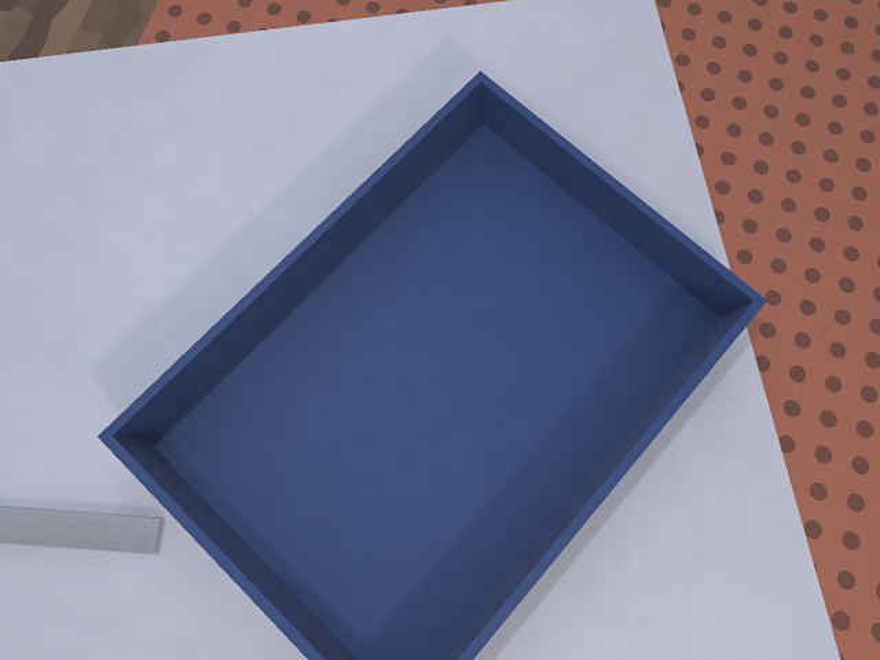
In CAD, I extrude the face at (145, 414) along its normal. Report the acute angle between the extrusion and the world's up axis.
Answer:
Roughly 89 degrees.
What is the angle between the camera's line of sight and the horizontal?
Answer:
Roughly 77 degrees.
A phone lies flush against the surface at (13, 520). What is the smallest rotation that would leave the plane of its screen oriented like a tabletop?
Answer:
Roughly 0 degrees.
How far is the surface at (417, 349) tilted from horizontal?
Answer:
Roughly 0 degrees.
